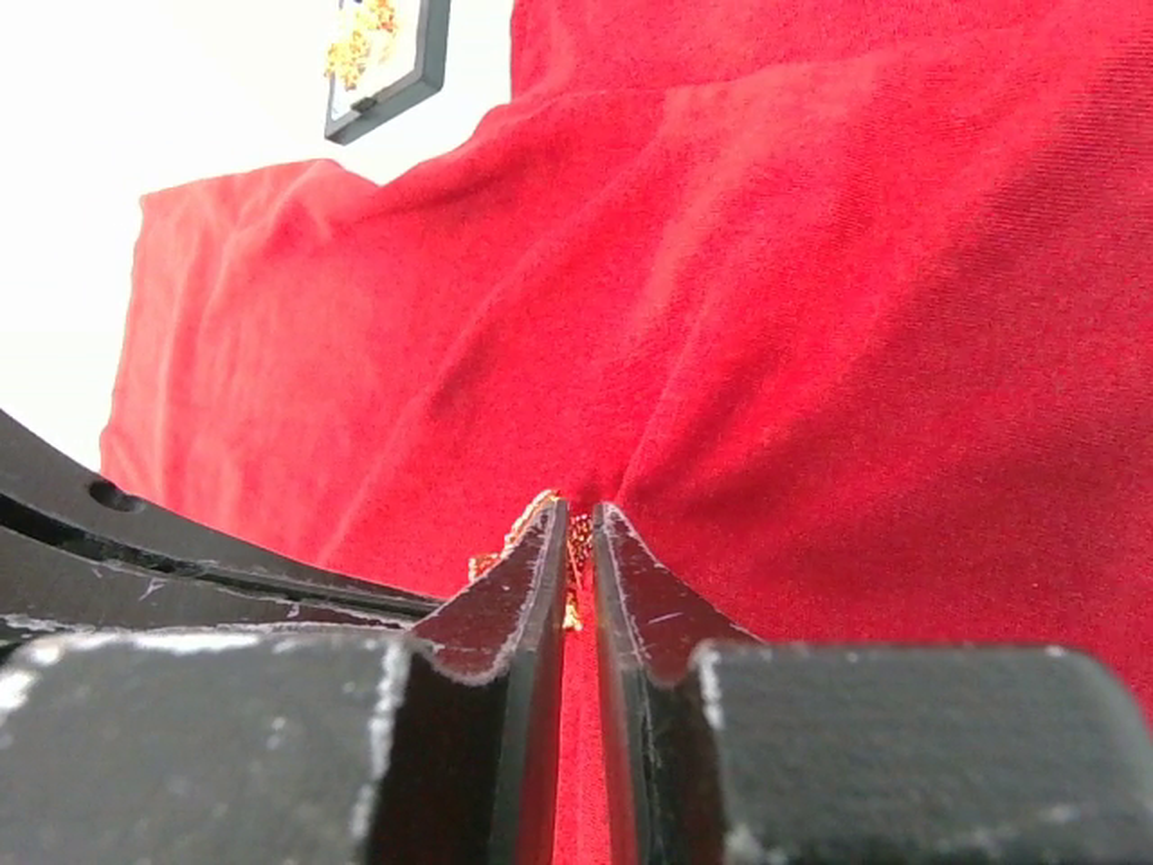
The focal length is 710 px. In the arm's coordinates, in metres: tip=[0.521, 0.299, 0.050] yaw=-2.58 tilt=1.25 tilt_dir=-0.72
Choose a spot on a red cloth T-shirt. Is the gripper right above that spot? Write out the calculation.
Red cloth T-shirt: pixel (865, 307)
Spot straight below the gripper: (638, 526)
Error right in the picture ≈ 0.058 m
Error up in the picture ≈ 0.037 m
Picture right, in the arm's axes = (cos(yaw), sin(yaw)) = (cos(-2.58), sin(-2.58)) = (-0.846, -0.533)
Picture up, in the arm's axes = (-sin(yaw), cos(yaw)) = (0.533, -0.846)
Move = error right × picture right + error up × picture up = 0.058 × (-0.846, -0.533) + 0.037 × (0.533, -0.846) = (-0.029, -0.062) m
Goal = tip + move = (0.521, 0.299) + (-0.029, -0.062) = (0.492, 0.237) m
Length of the move = √((-0.029)² + (-0.062)²) = 0.068 m
Lined up (within 0.02 m)? 0.068 ≥ 0.02, so no
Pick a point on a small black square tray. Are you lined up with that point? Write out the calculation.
Small black square tray: pixel (388, 103)
Spot straight below the gripper: (638, 526)
Error right in the picture ≈ -0.101 m
Error up in the picture ≈ 0.166 m
Picture right, in the arm's axes = (cos(yaw), sin(yaw)) = (cos(-2.58), sin(-2.58)) = (-0.846, -0.533)
Picture up, in the arm's axes = (-sin(yaw), cos(yaw)) = (0.533, -0.846)
Move = error right × picture right + error up × picture up = -0.101 × (-0.846, -0.533) + 0.166 × (0.533, -0.846) = (0.174, -0.087) m
Goal = tip + move = (0.521, 0.299) + (0.174, -0.087) = (0.695, 0.212) m
Length of the move = √(0.174² + (-0.087)²) = 0.195 m
Lined up (within 0.02 m)? 0.195 ≥ 0.02, so no
